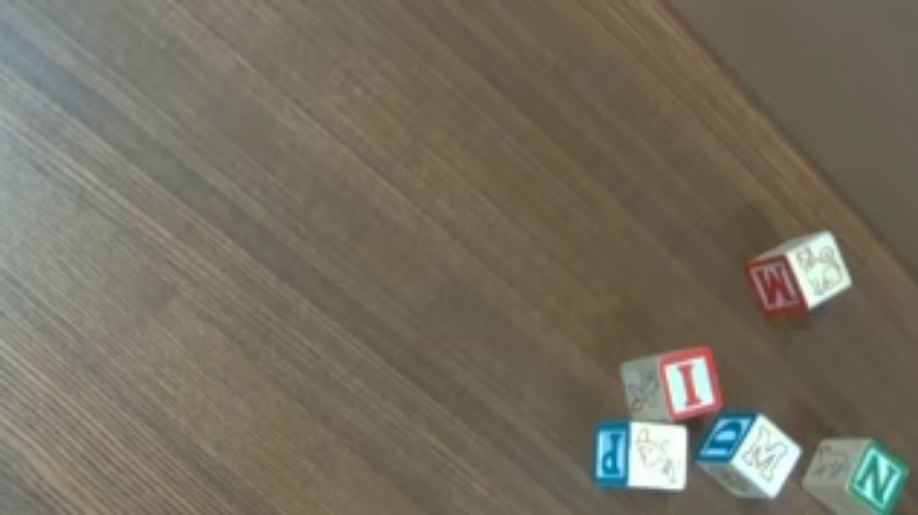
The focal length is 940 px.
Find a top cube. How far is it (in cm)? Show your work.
Pixel: (797, 273)
Endpoints: (785, 243), (813, 306)
Apparent size = √((813 − 785)² + (306 − 243)²) = 69 px
True size ≈ 3.4 cm
Depth = focal length × true size / apparent size = 940 × 3.4 / 69 = 46.3 cm
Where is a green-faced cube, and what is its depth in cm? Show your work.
Pixel: (855, 478)
Endpoints: (838, 513), (873, 443)
Apparent size = √((873 − 838)² + (513 − 443)²) = 78 px
True size ≈ 4.0 cm
Depth = focal length × true size / apparent size = 940 × 4.0 / 78 = 48.2 cm
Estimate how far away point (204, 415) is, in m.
0.41
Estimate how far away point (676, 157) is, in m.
0.48
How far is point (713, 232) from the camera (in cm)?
48.6
